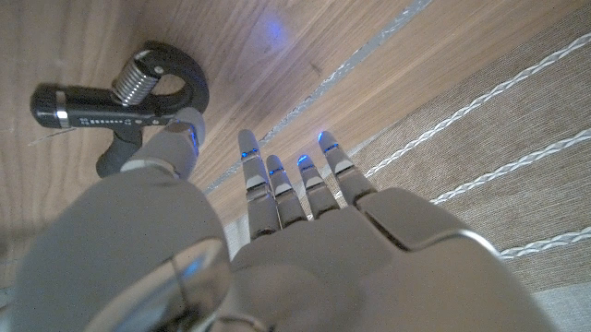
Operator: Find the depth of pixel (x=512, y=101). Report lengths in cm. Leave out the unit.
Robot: 32.5
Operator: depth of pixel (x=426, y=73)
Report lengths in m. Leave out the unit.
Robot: 0.298
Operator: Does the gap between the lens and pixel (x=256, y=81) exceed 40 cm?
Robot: No.
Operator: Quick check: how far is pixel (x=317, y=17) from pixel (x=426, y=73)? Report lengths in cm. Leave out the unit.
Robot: 22.5
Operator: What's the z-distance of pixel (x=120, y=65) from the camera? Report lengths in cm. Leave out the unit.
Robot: 13.5
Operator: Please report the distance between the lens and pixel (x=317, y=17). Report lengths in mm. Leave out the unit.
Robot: 157
